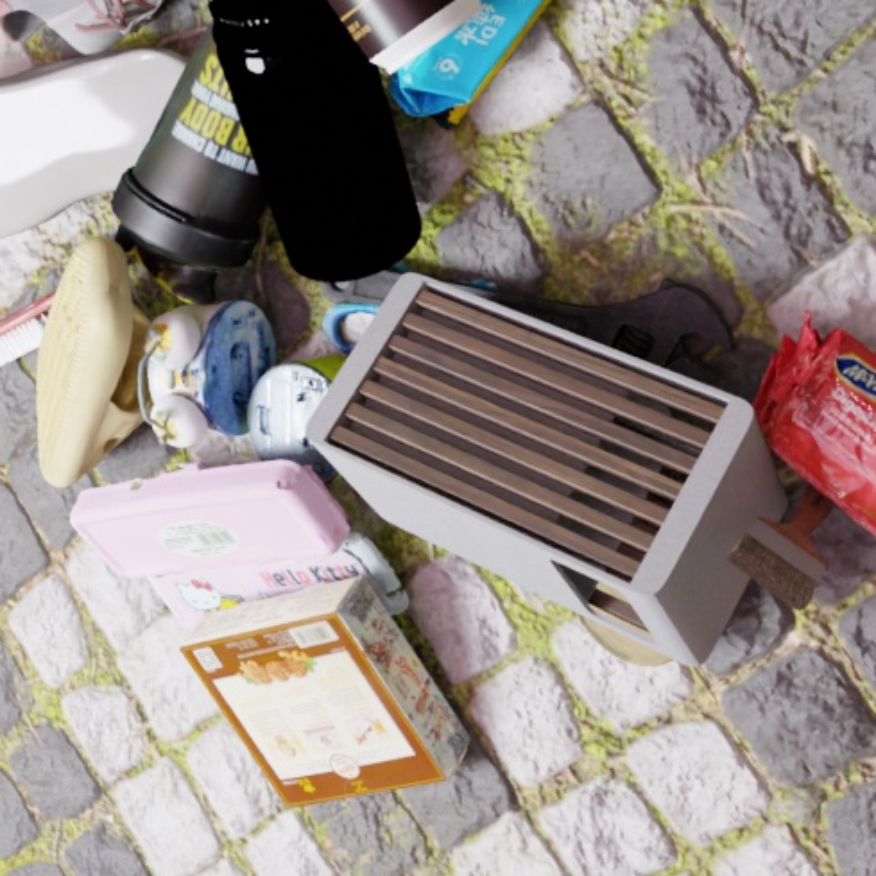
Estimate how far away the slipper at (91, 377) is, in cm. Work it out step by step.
Edge pixels: (86, 237), (75, 483)
Physical span across the line of sight ≈ 16.6 cm
Span in the image = √((86 − 75)² + (483 − 237)²) = 246 px
Focal length ≈ 1640 px
Depth = focal length × physical span ÷ span in the image = 1640 × 16.6 ÷ 246 = 110.7 cm
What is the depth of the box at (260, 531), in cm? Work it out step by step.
Edge pixels: (70, 514), (407, 608)
Physical span across the line of sight ≈ 23.2 cm
Span in the image = √((407 − 70)² + (608 − 514)²) = 350 px
Depth = focal length × physical span ÷ span in the image = 1640 × 23.2 ÷ 350 = 108.7 cm
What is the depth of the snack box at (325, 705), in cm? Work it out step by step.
Edge pixels: (181, 648), (466, 752)
Physical span across the line of sight ≈ 20.0 cm
Span in the image = √((466 − 181)² + (752 − 648)²) = 303 px
Depth = focal length × physical span ÷ span in the image = 1640 × 20.0 ÷ 303 = 108.3 cm
